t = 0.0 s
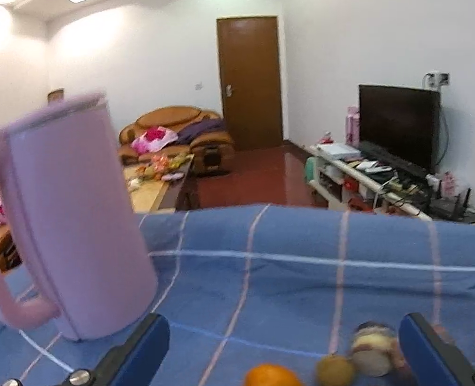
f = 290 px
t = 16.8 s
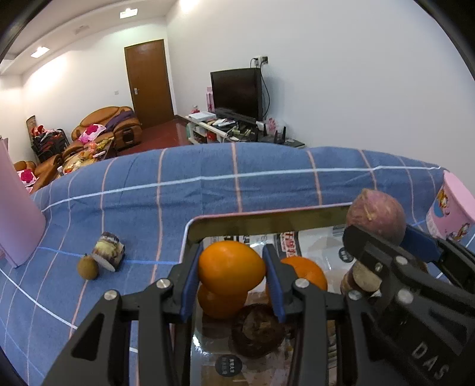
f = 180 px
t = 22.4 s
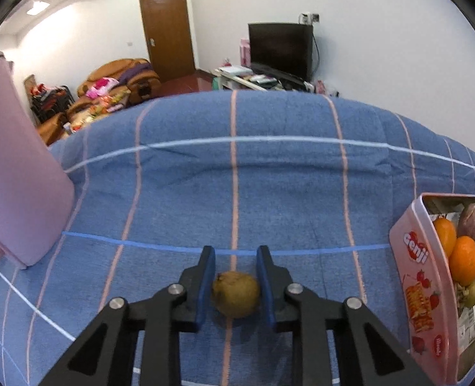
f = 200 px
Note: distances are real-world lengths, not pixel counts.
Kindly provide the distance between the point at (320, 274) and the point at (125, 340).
0.12 metres
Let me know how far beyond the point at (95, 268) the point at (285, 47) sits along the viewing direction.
1.05 metres
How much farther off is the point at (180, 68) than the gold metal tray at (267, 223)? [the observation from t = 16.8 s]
2.50 metres
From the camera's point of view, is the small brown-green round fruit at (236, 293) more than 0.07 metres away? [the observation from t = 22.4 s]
Yes
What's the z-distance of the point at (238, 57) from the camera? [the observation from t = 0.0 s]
3.93 metres
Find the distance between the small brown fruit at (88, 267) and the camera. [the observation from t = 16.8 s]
0.14 metres
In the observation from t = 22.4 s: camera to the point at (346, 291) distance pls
0.10 metres
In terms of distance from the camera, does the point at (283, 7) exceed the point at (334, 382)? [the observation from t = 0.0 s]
Yes
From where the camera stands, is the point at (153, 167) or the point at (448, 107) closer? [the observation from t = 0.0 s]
The point at (448, 107)
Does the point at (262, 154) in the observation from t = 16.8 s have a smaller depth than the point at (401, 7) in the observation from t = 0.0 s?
Yes
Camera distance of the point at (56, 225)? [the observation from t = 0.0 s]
0.20 metres
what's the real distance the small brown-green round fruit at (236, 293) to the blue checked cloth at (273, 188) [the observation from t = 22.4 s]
0.08 metres
